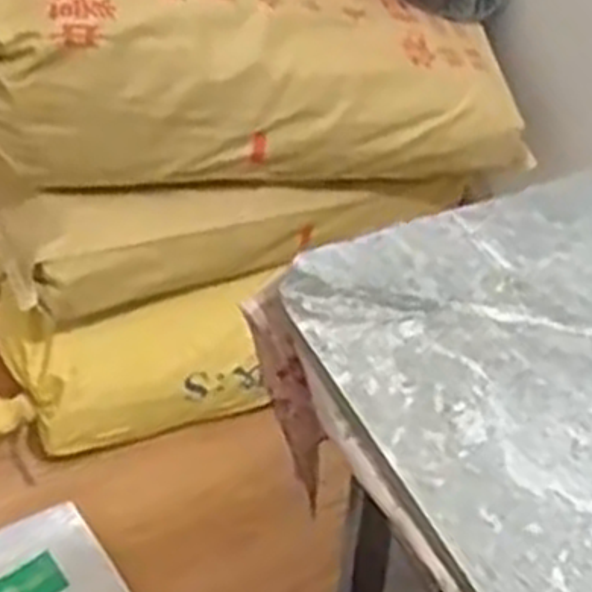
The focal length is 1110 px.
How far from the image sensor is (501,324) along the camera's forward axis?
1.662ft

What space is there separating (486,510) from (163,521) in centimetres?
99.3

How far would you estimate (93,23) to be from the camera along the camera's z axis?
1129 millimetres

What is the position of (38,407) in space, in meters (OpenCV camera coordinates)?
(-0.304, 0.133, 1.357)

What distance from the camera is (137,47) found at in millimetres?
1130

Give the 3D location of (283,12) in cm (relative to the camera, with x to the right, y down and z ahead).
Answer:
(-1.3, -30.5, 122.6)

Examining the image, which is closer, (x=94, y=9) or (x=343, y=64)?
(x=94, y=9)

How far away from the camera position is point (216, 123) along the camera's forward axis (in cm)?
121.6

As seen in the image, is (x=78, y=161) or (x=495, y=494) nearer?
(x=495, y=494)

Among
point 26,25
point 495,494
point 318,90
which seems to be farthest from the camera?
point 318,90

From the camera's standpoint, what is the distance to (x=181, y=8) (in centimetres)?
115.4

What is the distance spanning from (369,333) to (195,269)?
2.665 feet

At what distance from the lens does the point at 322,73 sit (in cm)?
124.1

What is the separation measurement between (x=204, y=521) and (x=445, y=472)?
0.960 m

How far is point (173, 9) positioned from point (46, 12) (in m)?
0.122

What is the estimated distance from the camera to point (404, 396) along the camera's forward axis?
472 mm

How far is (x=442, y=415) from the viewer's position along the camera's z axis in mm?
465

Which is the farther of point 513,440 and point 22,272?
point 22,272

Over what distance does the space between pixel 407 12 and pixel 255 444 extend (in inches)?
21.99

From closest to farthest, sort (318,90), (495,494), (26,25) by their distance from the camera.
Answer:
(495,494), (26,25), (318,90)

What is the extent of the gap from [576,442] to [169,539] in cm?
97.4

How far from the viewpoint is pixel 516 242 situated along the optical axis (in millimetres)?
547

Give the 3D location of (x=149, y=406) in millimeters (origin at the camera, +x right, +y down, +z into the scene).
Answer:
(-178, 135, 1383)
